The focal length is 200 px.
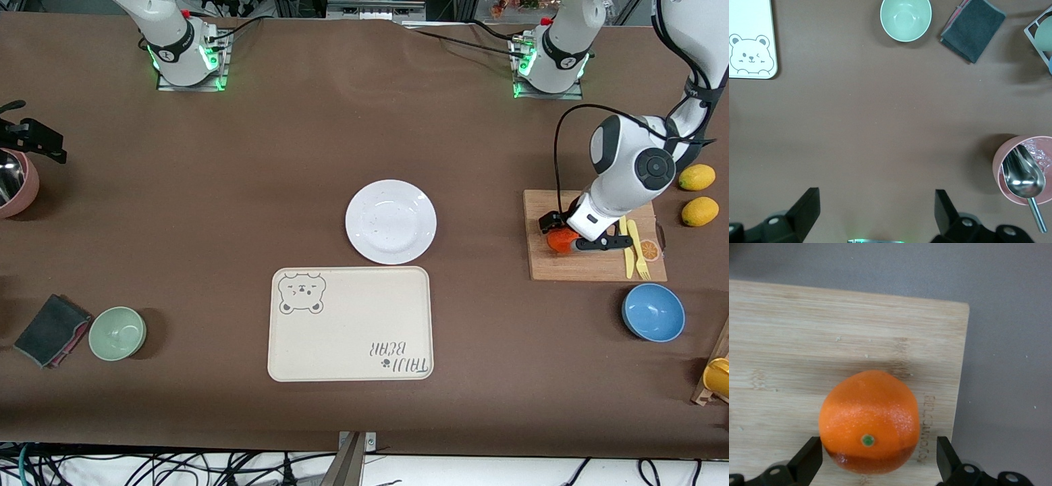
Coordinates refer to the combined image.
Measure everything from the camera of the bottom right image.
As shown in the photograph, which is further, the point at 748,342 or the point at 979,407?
the point at 979,407

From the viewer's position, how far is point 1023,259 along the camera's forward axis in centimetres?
17.7

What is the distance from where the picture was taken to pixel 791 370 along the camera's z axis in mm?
170

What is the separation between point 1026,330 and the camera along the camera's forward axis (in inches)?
7.38

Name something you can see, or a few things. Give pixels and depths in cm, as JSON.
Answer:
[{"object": "orange", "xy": [868, 422], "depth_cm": 11.9}]

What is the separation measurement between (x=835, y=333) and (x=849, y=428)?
0.08 m

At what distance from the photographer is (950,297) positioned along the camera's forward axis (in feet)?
0.59

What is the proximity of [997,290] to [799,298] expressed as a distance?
0.580ft

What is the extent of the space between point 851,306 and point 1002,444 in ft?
0.67

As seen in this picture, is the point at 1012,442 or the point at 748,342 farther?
the point at 1012,442

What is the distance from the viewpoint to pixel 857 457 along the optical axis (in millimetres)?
124

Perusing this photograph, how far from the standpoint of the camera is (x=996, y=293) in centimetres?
18.1

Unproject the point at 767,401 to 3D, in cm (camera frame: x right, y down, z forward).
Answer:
(-11.1, 3.1, 17.3)

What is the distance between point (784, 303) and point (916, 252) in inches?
4.80

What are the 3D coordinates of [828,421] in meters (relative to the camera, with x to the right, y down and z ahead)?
(-0.041, 0.035, 0.125)

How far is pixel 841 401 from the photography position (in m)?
0.12

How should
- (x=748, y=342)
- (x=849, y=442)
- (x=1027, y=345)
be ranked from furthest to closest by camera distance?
(x=1027, y=345) → (x=748, y=342) → (x=849, y=442)

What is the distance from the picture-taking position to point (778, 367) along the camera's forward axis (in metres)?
0.17
